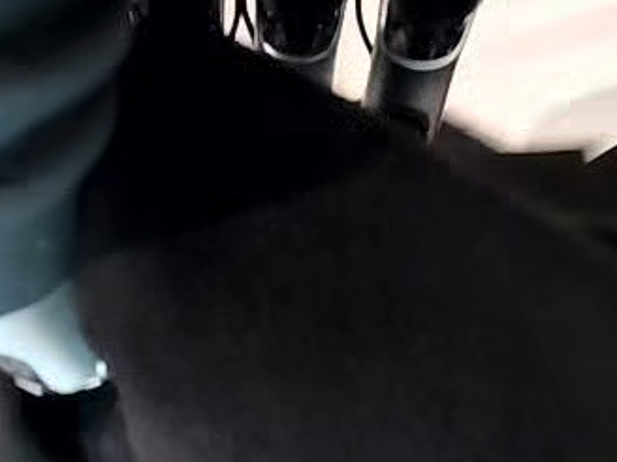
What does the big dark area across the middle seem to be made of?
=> Fabric, it seems
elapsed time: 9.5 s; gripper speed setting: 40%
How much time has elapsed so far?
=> 9.5 s
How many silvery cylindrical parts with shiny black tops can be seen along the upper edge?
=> Two
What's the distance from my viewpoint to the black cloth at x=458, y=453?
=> Around 6.9 centimeters.
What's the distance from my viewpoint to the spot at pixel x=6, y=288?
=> Around 7.1 centimeters.
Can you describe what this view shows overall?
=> A large dark, matte surface that looks like cloth fills most of the view. Two grey cylindrical parts with glossy black sections reach in from the top, with a bright pale area behind them on the right. A blurry blue-grey shape with a pale lower end is on the left.
